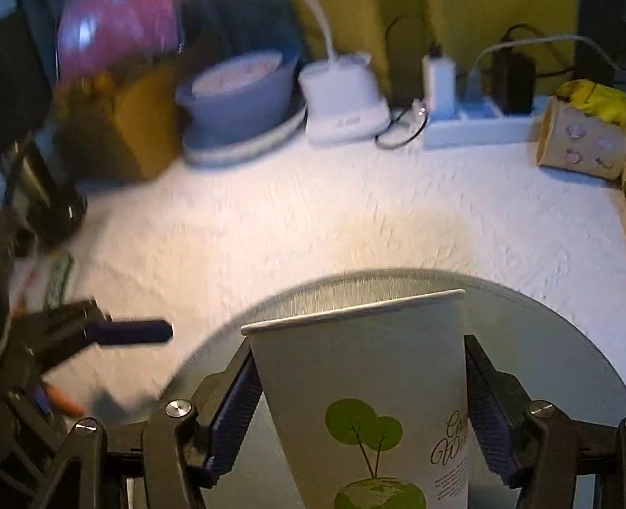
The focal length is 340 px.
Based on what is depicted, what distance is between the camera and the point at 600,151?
0.216m

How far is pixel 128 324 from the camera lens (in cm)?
19.9

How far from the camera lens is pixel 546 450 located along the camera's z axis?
5.3 centimetres

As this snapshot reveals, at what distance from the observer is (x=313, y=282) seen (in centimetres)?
25.3

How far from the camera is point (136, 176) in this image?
0.419m

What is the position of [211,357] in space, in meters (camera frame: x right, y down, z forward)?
(-0.073, 0.072, 0.229)

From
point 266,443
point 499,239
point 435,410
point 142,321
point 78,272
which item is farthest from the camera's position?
point 78,272

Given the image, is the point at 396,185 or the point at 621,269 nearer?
the point at 621,269

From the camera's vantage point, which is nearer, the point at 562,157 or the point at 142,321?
the point at 142,321

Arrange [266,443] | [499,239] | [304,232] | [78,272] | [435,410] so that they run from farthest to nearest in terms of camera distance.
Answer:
[78,272] → [304,232] → [499,239] → [266,443] → [435,410]

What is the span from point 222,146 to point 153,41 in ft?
0.692

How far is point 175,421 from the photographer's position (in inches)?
2.88

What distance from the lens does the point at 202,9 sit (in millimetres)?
423

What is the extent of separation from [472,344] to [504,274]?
0.143 meters

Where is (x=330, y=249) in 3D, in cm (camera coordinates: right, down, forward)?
(1.4, -0.4, 27.3)

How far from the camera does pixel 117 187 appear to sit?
0.446m

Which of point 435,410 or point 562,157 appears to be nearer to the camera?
point 435,410

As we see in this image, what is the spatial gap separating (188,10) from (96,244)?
1.221ft

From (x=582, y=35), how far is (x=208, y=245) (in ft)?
1.539

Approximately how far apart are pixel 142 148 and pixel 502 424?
1.508 ft

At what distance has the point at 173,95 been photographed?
1.355 feet

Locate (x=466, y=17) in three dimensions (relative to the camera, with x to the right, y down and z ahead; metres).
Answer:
(0.158, -0.260, 0.280)

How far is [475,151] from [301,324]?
310mm
